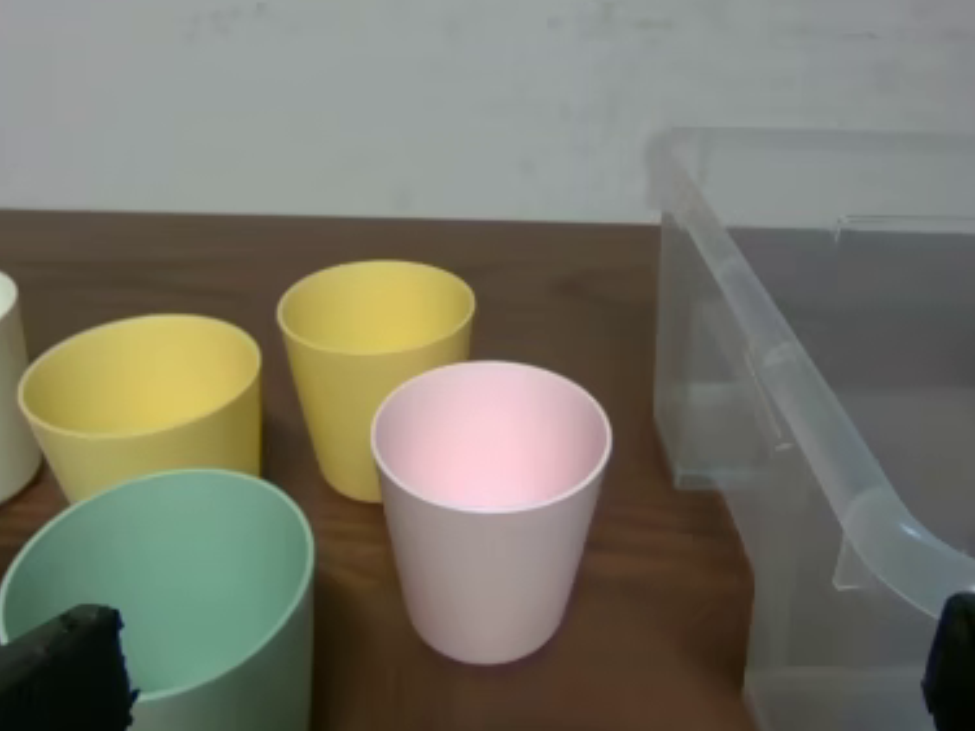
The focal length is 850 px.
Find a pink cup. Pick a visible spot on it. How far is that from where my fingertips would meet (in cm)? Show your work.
Where the fingertips would meet: at (502, 644), depth ≈ 9.5 cm
Pink cup: at (491, 426), depth ≈ 30.4 cm
Ahead = object depth − fingertip depth = 30.4 − 9.5 = 20.9 cm
Right of the fingertips ≈ -0.6 cm
Down from the fingertips ≈ -0.5 cm
Distance = √(ahead² + right² + down²) = √(20.9² + (-0.6)² + (-0.5)²) = 20.9 cm
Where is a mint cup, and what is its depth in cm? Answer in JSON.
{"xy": [185, 550], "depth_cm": 25.3}
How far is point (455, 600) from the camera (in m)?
0.263
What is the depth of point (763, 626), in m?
0.264
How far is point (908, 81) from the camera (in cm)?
54.8
